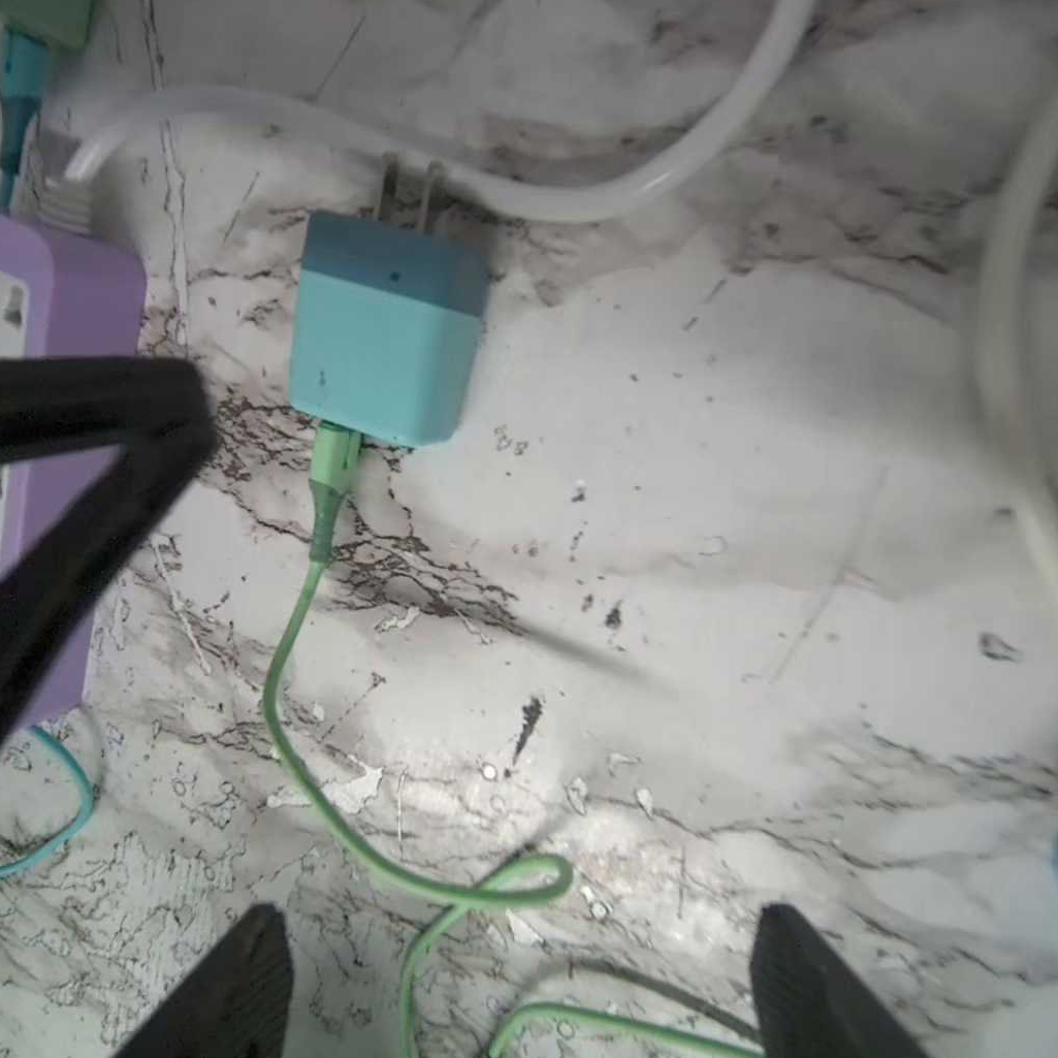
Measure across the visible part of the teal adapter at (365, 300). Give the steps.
Real span ≈ 4.5 cm
Edges: (298, 291), (482, 317)
Span in the image = √((482 - 298)² + (317 - 291)²) = 186 px
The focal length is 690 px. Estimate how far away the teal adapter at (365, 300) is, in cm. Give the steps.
Depth = focal length × real span / span in the image = 690 × 4.5 / 186 = 16.7 cm
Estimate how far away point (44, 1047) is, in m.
0.302
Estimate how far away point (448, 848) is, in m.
0.213
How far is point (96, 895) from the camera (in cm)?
27.4
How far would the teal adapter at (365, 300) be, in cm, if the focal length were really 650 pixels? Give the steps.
Depth = focal length × real span / span in the image = 650 × 4.5 / 186 = 15.7 cm
